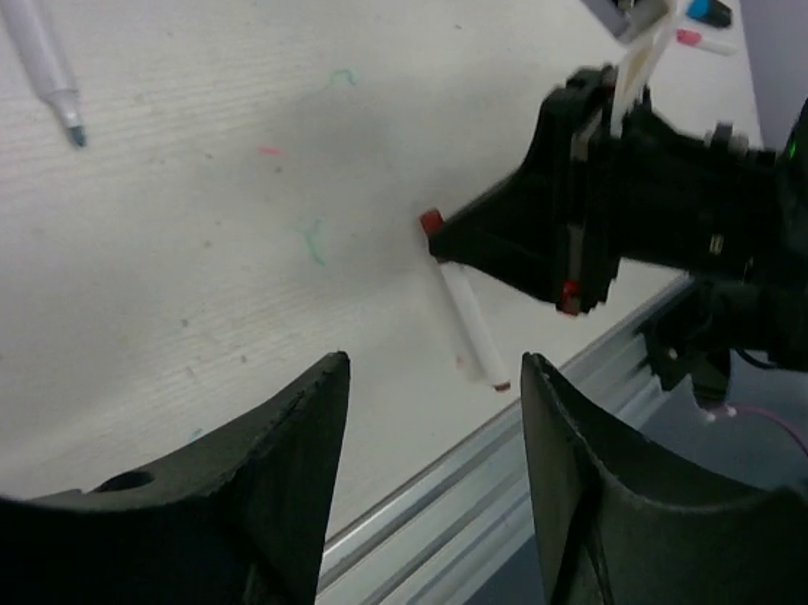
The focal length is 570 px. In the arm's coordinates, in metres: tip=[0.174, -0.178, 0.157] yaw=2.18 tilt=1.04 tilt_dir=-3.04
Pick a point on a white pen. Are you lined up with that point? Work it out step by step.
White pen: pixel (31, 31)
Where the gripper would land if lowered straight down: (244, 316)
Gap right in the image ≈ -0.081 m
Gap up in the image ≈ 0.113 m
Image right, in the arm's axes = (cos(yaw), sin(yaw)) = (cos(2.18), sin(2.18)) = (-0.572, 0.820)
Image up, in the arm's axes = (-sin(yaw), cos(yaw)) = (-0.820, -0.572)
Move = gap right × image right + gap up × image up = -0.081 × (-0.572, 0.820) + 0.113 × (-0.820, -0.572) = (-0.046, -0.131) m
Target = tip + move = (0.174, -0.178) + (-0.046, -0.131) = (0.128, -0.309) m
Distance to move = √((-0.046)² + (-0.131)²) = 0.139 m
Lined up (within 0.02 m)? 0.139 ≥ 0.02, so no
